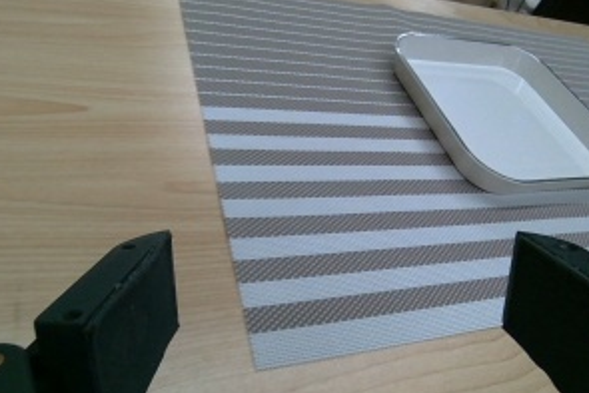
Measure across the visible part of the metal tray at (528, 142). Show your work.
Physical size: about 15.9 cm
Edge pixels: (419, 34), (571, 187)
Size in the image = sqrt((571 - 419)^2 + (187 - 34)^2) = 216 px
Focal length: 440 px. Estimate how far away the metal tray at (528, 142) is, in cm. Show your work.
Distance from the camera = focal length * physical size / size in the image = 440 * 15.9 / 216 = 32.4 cm
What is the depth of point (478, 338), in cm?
20.2
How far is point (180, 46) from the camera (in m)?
0.27
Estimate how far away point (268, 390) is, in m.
0.16
